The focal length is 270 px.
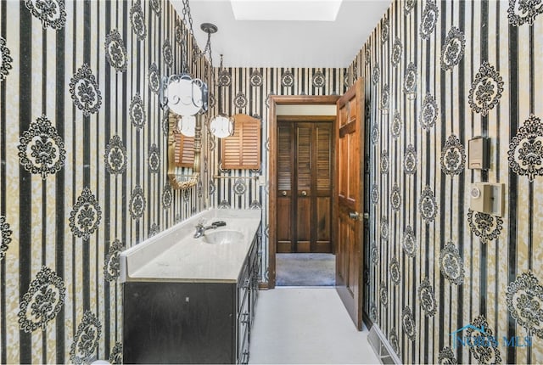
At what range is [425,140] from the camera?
4.85 ft

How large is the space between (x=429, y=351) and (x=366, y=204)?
49.7 inches

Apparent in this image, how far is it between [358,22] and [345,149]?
1.11 meters

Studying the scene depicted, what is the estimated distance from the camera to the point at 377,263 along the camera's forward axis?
2.21 metres

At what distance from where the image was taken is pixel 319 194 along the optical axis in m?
4.56

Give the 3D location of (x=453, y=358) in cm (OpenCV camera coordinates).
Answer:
(83, 80, 124)

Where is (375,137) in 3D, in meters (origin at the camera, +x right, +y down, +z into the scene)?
(0.87, -0.38, 2.28)

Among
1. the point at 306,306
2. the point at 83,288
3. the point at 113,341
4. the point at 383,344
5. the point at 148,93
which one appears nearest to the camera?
the point at 83,288

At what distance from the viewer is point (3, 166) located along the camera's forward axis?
2.44ft

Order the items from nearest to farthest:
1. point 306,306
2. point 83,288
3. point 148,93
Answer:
point 83,288 < point 148,93 < point 306,306

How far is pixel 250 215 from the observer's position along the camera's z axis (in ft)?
10.1

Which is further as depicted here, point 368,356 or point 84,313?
point 368,356

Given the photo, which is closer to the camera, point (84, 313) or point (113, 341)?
point (84, 313)

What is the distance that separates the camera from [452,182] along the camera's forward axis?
1.24 meters

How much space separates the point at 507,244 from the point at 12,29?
170 cm

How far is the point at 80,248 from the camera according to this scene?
3.33ft

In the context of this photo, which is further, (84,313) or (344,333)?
(344,333)

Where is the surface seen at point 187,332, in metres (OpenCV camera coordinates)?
(-0.39, 0.70, 1.26)

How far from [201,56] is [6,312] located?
246cm

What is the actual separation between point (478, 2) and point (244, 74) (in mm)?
2400

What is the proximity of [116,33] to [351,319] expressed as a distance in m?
2.72

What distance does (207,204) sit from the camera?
9.78ft

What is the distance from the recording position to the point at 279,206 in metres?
4.57
